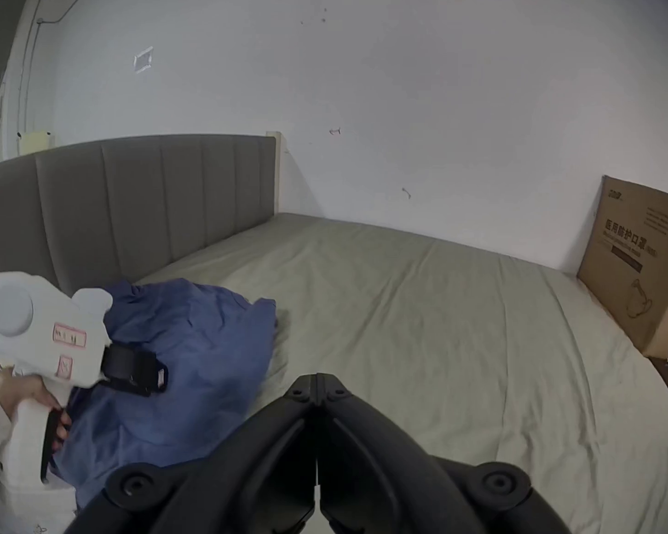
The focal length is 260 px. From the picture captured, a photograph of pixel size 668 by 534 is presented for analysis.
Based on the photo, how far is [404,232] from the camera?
106.3cm

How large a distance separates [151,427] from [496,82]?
4.493 ft

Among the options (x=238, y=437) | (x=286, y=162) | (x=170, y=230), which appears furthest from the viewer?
(x=286, y=162)

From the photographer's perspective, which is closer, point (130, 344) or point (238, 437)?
point (238, 437)

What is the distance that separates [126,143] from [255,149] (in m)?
0.542

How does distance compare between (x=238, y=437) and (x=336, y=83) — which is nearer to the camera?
(x=238, y=437)

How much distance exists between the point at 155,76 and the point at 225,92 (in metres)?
0.672

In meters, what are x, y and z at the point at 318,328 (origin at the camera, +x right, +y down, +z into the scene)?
(-0.028, 0.109, 0.458)

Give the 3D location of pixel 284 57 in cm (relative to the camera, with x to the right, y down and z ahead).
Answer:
(-20.6, -96.1, 93.2)

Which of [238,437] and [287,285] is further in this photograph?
[287,285]

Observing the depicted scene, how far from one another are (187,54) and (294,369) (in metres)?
1.713

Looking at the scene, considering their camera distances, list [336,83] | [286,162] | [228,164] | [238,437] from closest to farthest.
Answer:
1. [238,437]
2. [228,164]
3. [336,83]
4. [286,162]

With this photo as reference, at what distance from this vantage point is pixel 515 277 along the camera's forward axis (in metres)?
0.769

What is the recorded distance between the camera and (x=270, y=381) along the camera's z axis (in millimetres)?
336

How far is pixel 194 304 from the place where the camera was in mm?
448

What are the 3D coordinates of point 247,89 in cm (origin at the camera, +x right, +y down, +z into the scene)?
(-40.6, -87.2, 103.9)

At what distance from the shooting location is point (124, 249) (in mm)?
476

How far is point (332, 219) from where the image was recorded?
1146 millimetres

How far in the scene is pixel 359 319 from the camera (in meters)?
0.491

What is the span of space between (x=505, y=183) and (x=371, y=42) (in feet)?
2.613

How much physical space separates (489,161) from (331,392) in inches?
43.78

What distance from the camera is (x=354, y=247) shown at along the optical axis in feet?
2.758

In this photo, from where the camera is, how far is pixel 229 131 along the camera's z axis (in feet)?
3.788
